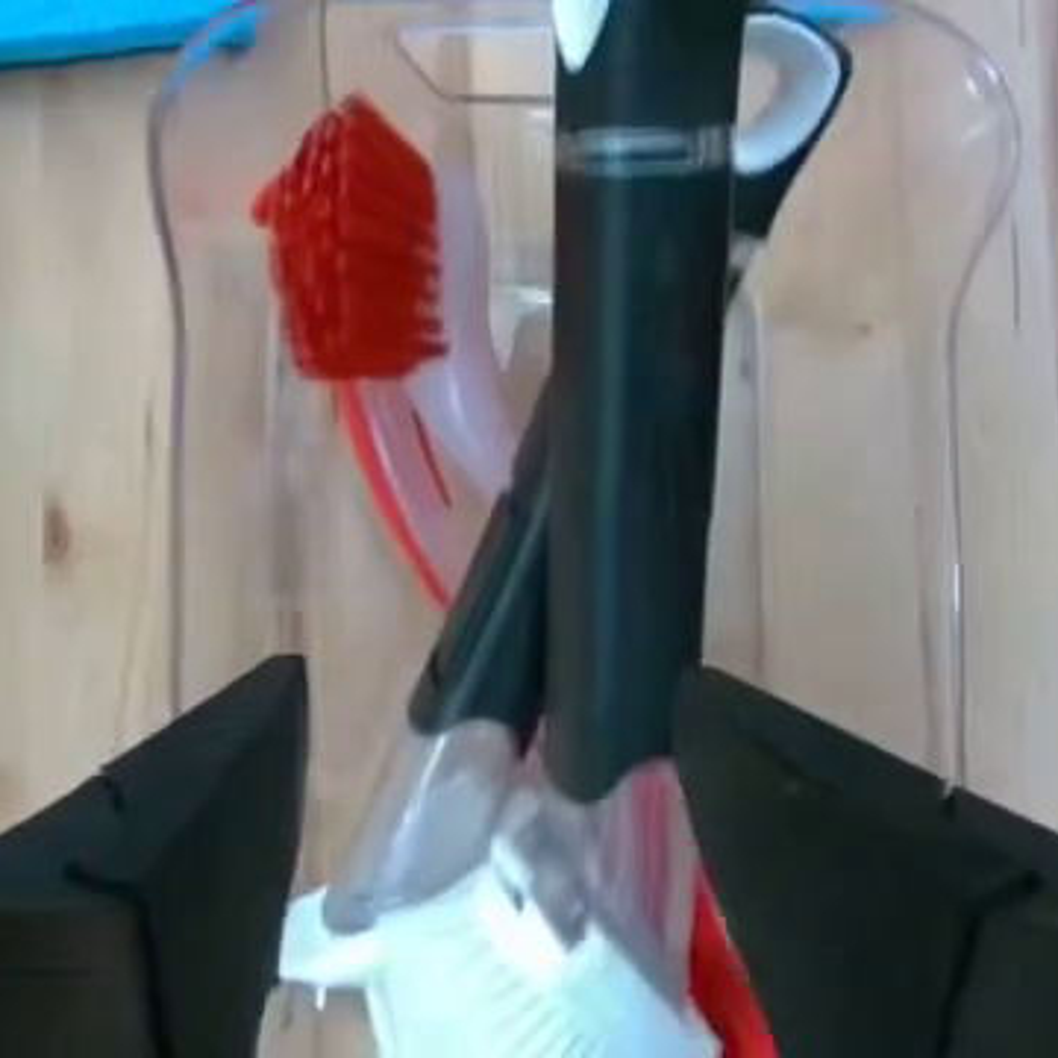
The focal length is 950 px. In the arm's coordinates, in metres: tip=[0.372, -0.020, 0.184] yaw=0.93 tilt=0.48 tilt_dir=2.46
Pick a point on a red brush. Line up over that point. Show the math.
Red brush: at (348, 204)
Going straight down, the gripper lands at: (438, 680)
Error right in the picture: about -0.022 m
Error up in the picture: about 0.111 m
Picture right, in the arm's axes = (cos(yaw), sin(yaw)) = (cos(0.93), sin(0.93)) = (0.598, 0.802)
Picture up, in the arm's axes = (-sin(yaw), cos(yaw)) = (-0.802, 0.598)
Move = error right * picture right + error up * picture up = -0.022 * (0.598, 0.802) + 0.111 * (-0.802, 0.598) = (-0.102, 0.049) m
New position = tip + move = (0.372, -0.020) + (-0.102, 0.049) = (0.270, 0.029) m
Distance to move = sqrt((-0.102)^2 + 0.049^2) = 0.113 m
Lined up before the move (within 0.02 m)? 0.113 >= 0.02, so no
